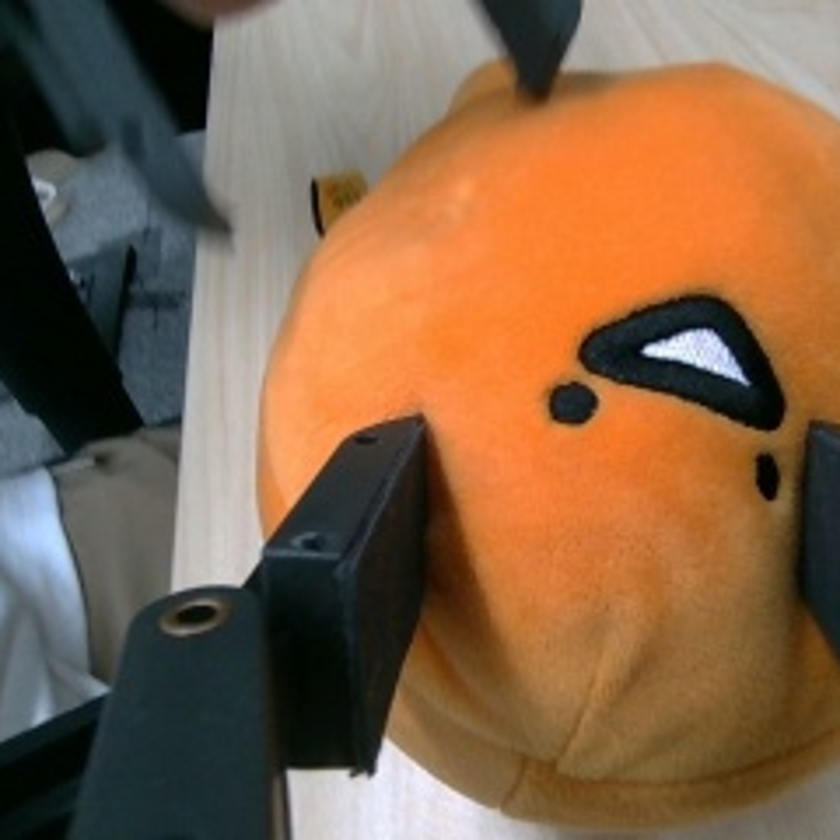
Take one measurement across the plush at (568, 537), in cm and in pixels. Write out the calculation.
Real size ≈ 10.5 cm
Edges: (444, 778), (796, 98)
Apparent size = √((796 - 444)² + (778 - 98)²) = 766 px
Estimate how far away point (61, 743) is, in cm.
6.2
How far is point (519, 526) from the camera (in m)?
0.09
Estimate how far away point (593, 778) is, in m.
0.10
